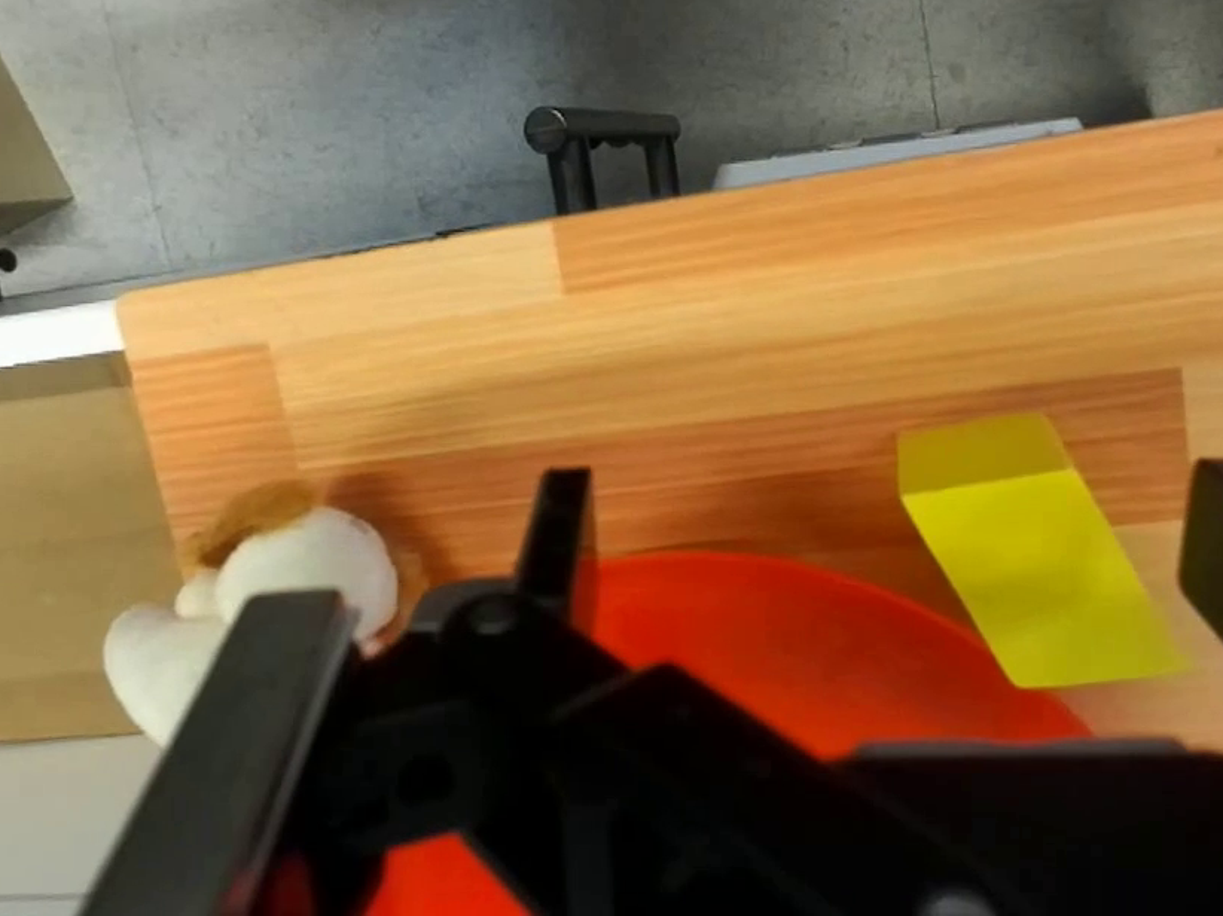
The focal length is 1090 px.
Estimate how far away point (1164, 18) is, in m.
0.745
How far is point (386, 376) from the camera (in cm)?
24.0
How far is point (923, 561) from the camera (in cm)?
22.7
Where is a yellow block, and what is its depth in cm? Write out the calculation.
Location: (1003, 512)
Edges: (953, 425), (1103, 680)
Size in the image = √((1103 - 953)² + (680 - 425)²) = 296 px
True size ≈ 5.3 cm
Distance from the camera = focal length × true size / size in the image = 1090 × 5.3 / 296 = 19.5 cm
